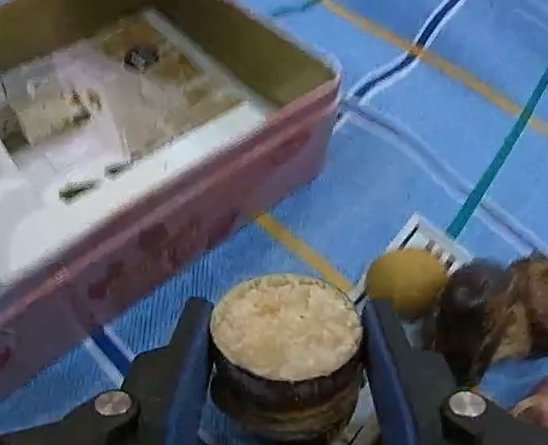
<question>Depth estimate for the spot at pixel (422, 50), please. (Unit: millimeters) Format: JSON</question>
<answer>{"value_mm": 272}</answer>
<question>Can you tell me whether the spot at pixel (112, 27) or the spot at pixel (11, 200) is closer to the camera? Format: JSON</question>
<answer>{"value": "spot at pixel (11, 200)"}</answer>
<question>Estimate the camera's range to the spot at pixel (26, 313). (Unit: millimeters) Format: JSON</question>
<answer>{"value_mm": 120}</answer>
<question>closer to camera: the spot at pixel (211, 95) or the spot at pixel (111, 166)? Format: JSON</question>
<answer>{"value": "spot at pixel (111, 166)"}</answer>
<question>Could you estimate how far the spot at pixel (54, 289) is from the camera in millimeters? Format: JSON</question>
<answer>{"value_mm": 124}</answer>
